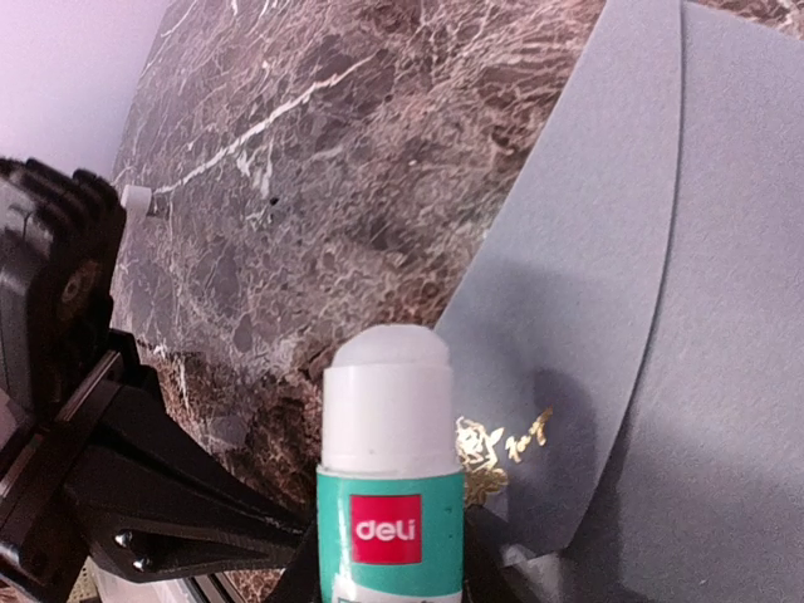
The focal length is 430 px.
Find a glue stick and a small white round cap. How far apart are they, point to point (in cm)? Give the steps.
Glue stick: at (390, 470), depth ≈ 5.6 cm
Small white round cap: at (390, 421), depth ≈ 5.8 cm
Gap in the image plane ≈ 0.6 cm
Depth gap = 5.8 - 5.6 = 0.2 cm
Distance = sqrt(gap in the image plane^2 + depth gap^2) = sqrt(0.6^2 + 0.2^2) = 0.6 cm
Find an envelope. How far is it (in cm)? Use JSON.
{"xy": [621, 325], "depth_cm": 7.6}
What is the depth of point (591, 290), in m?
0.08
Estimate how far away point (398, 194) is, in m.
0.12
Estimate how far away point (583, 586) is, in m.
0.07
